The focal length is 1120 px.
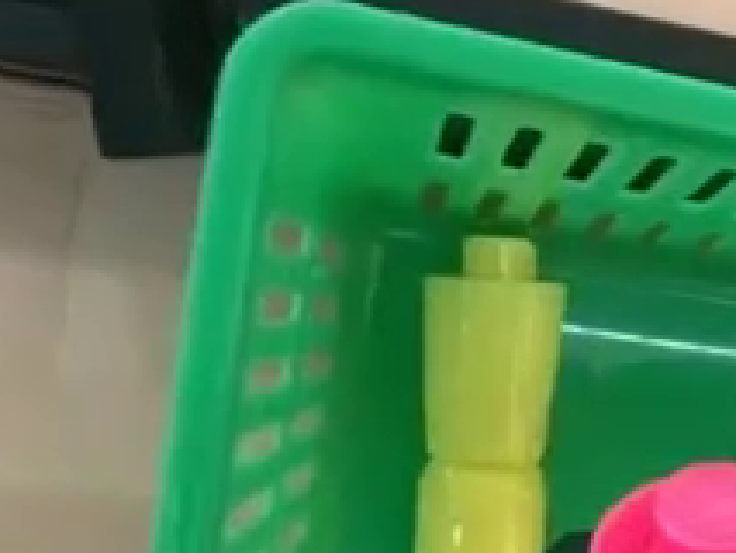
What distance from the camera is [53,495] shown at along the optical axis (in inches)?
6.40

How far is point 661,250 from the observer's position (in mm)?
150

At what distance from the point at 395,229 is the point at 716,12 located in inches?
2.20

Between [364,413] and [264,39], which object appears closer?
[264,39]

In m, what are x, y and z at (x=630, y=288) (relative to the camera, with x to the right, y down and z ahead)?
(0.037, 0.001, 0.158)

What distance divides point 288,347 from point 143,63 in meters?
0.036

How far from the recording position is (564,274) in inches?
6.22

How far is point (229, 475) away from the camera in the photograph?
0.108m

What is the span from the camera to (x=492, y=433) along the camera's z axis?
0.143m

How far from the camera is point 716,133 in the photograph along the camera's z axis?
10.8 cm

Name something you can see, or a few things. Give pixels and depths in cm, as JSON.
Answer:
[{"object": "green tray", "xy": [312, 133], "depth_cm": 12.2}]

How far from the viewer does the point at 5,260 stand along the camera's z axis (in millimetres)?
163

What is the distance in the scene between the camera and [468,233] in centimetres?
15.6

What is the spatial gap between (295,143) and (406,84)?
0.045 feet

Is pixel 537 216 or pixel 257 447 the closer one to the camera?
pixel 257 447

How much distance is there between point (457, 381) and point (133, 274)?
0.048 m

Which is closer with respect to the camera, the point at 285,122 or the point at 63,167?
the point at 285,122

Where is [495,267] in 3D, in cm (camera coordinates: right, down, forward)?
(1.7, -0.1, 14.4)
